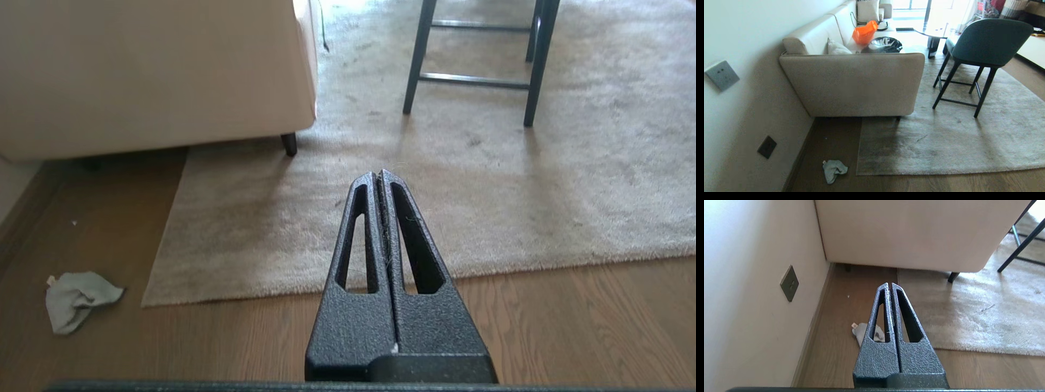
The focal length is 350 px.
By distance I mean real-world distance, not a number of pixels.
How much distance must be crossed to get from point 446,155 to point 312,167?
396 mm

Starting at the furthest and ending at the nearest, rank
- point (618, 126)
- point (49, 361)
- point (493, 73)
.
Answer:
point (493, 73) → point (618, 126) → point (49, 361)

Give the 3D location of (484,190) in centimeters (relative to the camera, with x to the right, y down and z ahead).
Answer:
(36.3, -2.0, 93.3)

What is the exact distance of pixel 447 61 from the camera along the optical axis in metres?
1.324

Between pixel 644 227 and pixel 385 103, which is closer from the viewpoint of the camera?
pixel 644 227

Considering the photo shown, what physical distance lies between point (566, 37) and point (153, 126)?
4.899 feet

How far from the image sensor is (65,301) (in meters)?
0.796

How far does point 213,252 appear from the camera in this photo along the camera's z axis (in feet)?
2.909

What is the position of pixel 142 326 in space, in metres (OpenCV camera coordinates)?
(-0.468, 0.294, 0.793)

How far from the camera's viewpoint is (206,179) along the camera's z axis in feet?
3.431

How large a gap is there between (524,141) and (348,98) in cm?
58.8

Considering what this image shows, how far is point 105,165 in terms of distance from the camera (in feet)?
3.716

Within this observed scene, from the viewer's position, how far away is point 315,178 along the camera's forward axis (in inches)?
39.89

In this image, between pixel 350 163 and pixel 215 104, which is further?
pixel 350 163

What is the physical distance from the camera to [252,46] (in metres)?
0.745

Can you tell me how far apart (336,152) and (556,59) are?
2.957ft

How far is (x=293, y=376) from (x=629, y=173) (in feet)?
3.240

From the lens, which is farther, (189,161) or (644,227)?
(189,161)

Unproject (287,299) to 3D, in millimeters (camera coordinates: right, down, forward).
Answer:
(-141, 234, 803)

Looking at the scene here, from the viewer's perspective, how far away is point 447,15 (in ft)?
5.060

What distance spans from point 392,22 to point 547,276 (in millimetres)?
1246

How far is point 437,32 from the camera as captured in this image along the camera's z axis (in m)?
1.448

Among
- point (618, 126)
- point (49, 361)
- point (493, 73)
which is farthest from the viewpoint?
point (493, 73)
